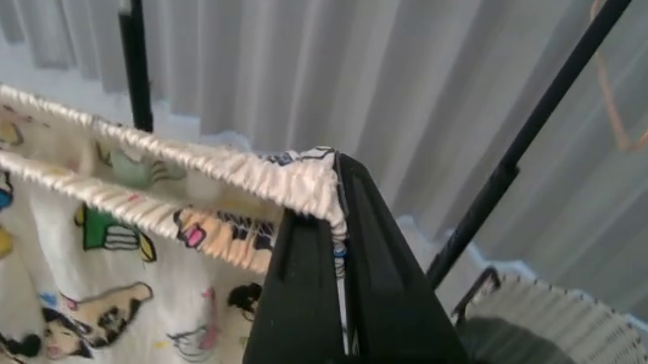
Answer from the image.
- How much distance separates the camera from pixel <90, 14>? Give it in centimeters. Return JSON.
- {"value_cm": 150.2}
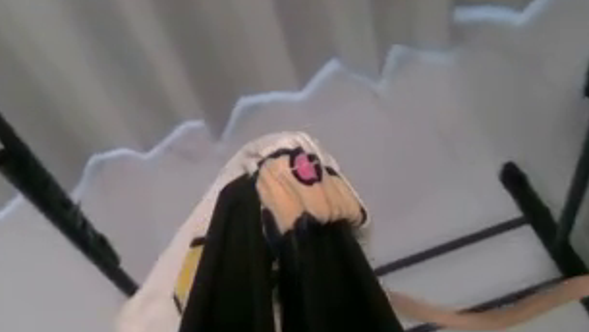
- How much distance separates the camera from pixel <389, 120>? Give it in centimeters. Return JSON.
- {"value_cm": 151.2}
